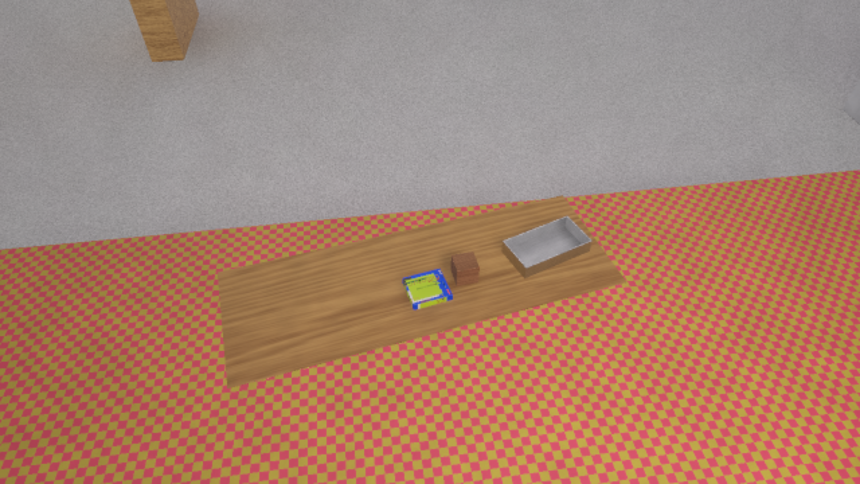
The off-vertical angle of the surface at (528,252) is 90°.
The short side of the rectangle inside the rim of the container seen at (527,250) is 0.072 meters.
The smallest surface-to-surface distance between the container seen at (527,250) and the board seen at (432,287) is 0.128 meters.
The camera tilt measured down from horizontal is 45°.
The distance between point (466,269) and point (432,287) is 0.069 meters.
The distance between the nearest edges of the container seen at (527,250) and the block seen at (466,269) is 0.068 meters.
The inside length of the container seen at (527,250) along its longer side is 0.142 meters.
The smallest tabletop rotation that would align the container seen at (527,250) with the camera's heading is 62°.
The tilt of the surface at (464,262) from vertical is 88°.
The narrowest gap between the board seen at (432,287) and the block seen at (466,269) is 0.017 meters.
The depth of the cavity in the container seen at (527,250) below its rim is 0.026 meters.
